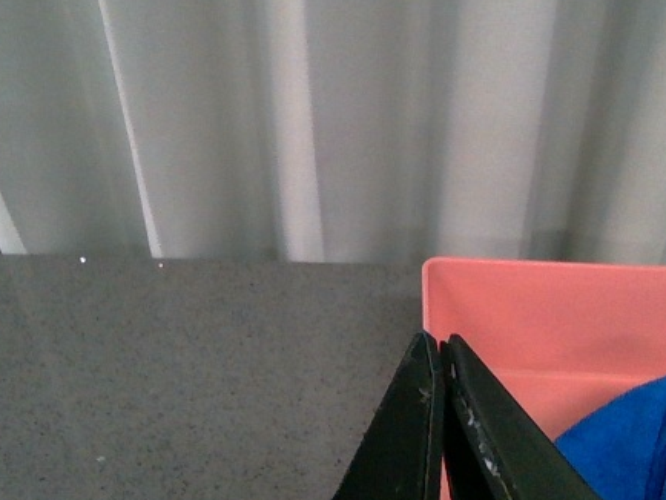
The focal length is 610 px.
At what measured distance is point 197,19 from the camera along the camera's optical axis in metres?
0.53

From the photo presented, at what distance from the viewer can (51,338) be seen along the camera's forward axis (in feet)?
1.82

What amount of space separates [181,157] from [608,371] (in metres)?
0.43

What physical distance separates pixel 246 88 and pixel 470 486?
53.8 centimetres

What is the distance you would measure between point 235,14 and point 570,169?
0.35 meters

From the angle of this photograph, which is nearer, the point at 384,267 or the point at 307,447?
the point at 307,447

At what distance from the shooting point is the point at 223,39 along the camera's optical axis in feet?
1.79

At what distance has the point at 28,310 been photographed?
1.933ft

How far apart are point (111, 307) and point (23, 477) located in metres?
0.18

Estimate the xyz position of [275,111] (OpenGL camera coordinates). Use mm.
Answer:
(-53, 128, -559)

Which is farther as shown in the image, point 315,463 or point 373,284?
point 373,284

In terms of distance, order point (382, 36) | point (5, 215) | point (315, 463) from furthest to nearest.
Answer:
point (5, 215) > point (382, 36) > point (315, 463)

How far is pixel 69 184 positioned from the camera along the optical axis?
0.65m

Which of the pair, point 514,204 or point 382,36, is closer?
point 382,36

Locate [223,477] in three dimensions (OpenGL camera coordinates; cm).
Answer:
(-7.4, -15.5, -43.1)

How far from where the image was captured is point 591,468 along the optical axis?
0.35m

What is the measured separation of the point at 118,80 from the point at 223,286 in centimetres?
21.3

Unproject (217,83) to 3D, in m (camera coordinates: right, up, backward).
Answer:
(-0.108, 0.155, -0.568)

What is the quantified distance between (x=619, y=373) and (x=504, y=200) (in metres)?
0.18

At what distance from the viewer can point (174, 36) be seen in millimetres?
527

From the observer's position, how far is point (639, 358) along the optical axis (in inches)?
18.72

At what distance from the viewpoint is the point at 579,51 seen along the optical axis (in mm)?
503

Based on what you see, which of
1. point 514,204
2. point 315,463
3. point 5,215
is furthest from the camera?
point 5,215
